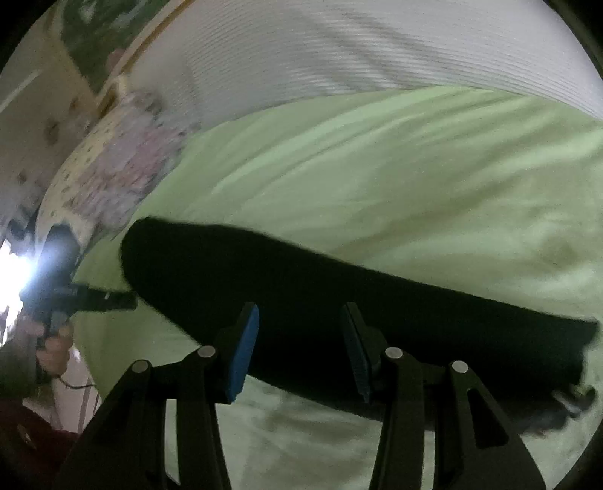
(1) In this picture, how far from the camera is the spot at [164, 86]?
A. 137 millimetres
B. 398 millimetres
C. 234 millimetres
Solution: B.
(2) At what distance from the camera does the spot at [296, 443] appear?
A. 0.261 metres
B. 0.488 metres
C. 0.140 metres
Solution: C.
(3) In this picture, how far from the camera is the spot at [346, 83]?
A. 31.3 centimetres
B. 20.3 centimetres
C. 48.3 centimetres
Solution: A.
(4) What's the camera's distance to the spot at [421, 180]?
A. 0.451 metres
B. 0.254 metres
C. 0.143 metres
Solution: B.
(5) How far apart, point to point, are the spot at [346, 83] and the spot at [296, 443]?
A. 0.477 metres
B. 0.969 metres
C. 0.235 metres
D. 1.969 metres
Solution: A.
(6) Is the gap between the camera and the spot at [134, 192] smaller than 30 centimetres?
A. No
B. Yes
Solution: A.
